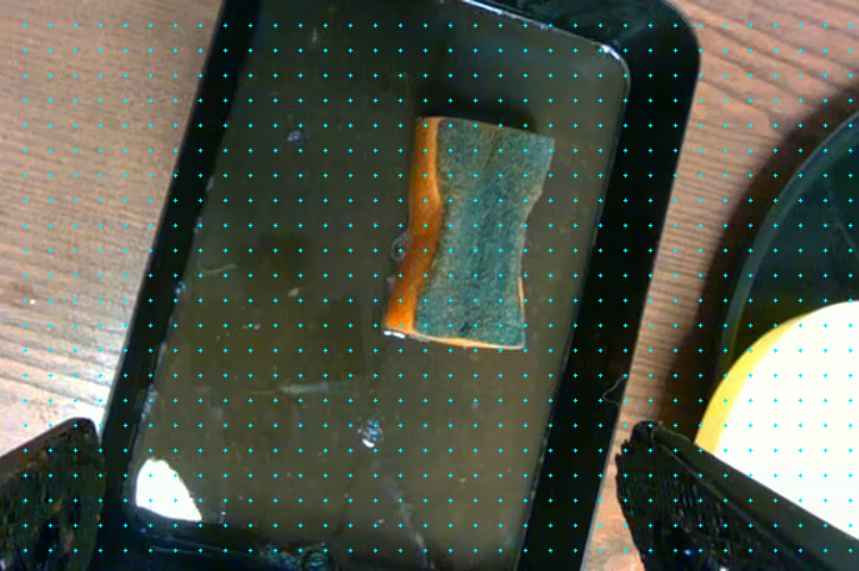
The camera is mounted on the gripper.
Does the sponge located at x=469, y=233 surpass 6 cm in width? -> No.
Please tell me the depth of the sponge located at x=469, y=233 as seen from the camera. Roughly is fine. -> That's 23 cm.
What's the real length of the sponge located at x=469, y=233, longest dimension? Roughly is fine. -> I'd put the sponge located at x=469, y=233 at 9 cm.
